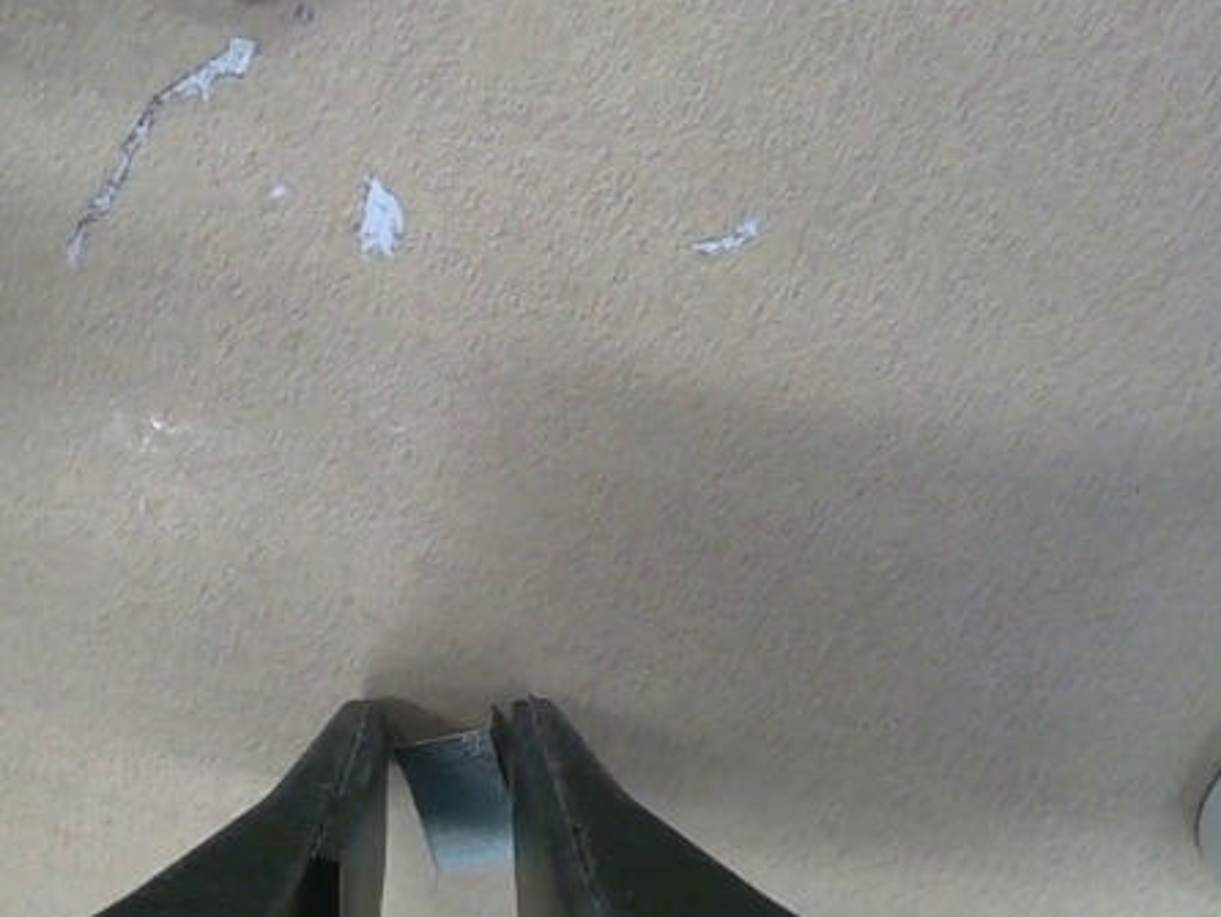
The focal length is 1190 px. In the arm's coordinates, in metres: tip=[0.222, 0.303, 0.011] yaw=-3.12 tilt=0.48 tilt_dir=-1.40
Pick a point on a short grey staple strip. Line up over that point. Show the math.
Short grey staple strip: at (461, 808)
Going straight down, the gripper lands at: (449, 715)
Offset right in the image ≈ 0.002 m
Offset up in the image ≈ -0.012 m
Image right, in the arm's axes = (cos(yaw), sin(yaw)) = (cos(-3.12), sin(-3.12)) = (-1.000, -0.022)
Image up, in the arm's axes = (-sin(yaw), cos(yaw)) = (0.022, -1.000)
Move = offset right × image right + offset up × image up = 0.002 × (-1.000, -0.022) + (-0.012) × (0.022, -1.000) = (-0.002, 0.012) m
Goal = tip + move = (0.222, 0.303) + (-0.002, 0.012) = (0.220, 0.315) m
Distance to move = √((-0.002)² + 0.012²) = 0.012 m
Already lined up (within 0.02 m)? 0.012 < 0.02, so yes
